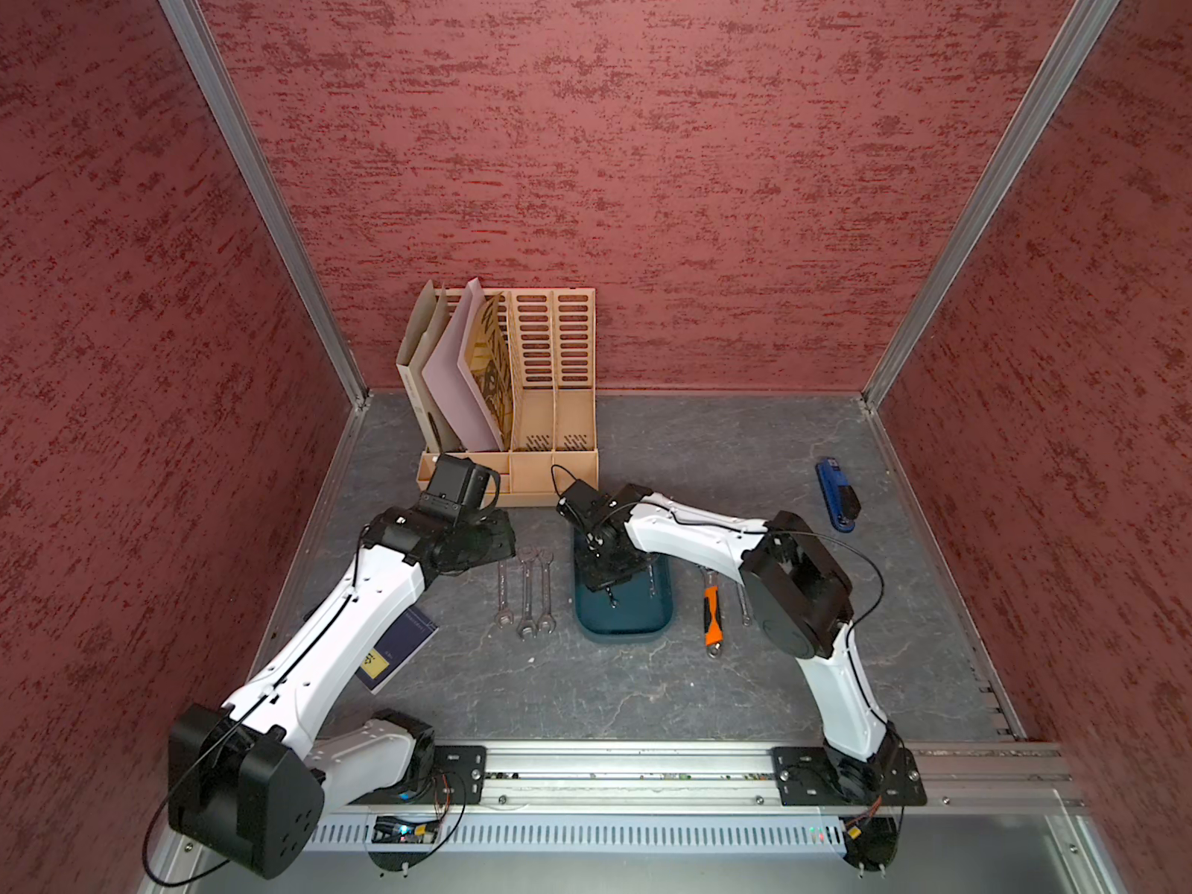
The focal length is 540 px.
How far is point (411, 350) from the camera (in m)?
0.869
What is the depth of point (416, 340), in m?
0.883
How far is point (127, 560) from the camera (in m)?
0.651
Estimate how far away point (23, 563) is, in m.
0.533
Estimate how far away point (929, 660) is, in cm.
86.5
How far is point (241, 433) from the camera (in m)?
0.857
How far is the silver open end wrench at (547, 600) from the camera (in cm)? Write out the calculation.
Endpoints: (547, 567), (547, 633)
Physical span ≈ 11.2 cm
Apparent span = 633 - 567 = 66 px
Depth = focal length * physical span / apparent span = 540 * 11.2 / 66 = 91.6 cm
